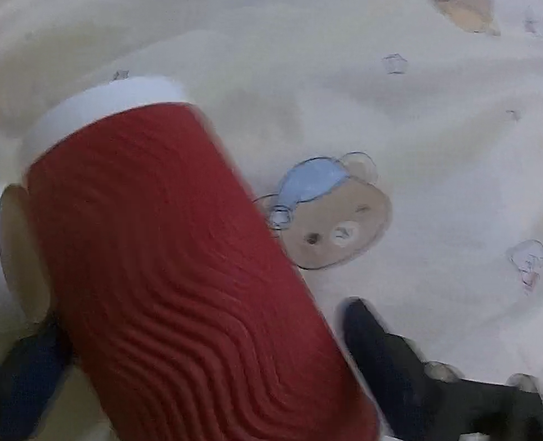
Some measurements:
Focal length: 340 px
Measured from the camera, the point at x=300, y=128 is 13.8 cm away.
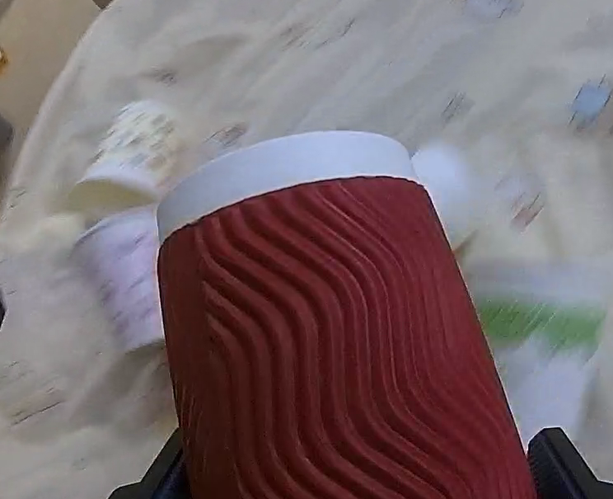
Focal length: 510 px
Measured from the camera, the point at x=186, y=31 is 38.2 cm away.
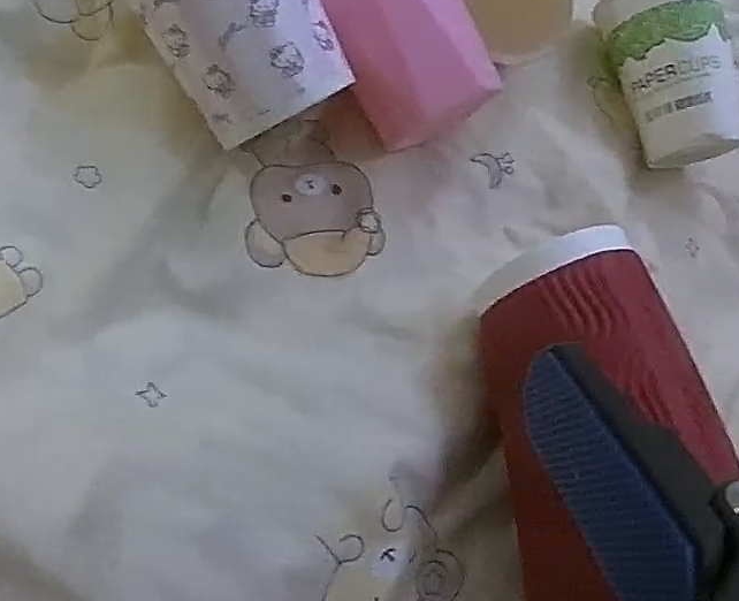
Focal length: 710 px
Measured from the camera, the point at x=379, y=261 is 26.2 cm away.
